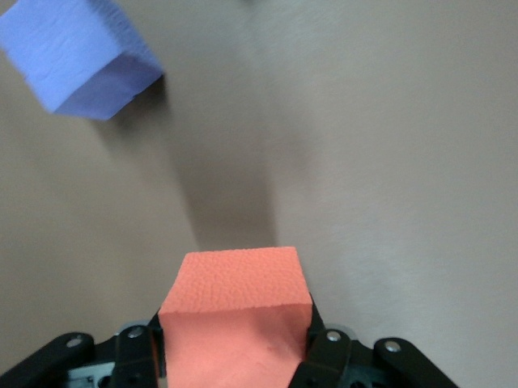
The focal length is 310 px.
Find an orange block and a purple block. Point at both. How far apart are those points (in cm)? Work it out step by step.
Orange block: pixel (235, 314), depth ~ 11.7 cm
Purple block: pixel (79, 54), depth ~ 17.6 cm
Offset in the image plane ~ 15.6 cm
Depth offset = 17.6 - 11.7 = 5.9 cm
Total distance = sqrt(offset in the image plane**2 + depth offset**2) = sqrt(15.6**2 + 5.9**2) = 16.7 cm
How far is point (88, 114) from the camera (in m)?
0.213
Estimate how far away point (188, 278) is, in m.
0.141
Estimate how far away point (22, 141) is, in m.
0.255
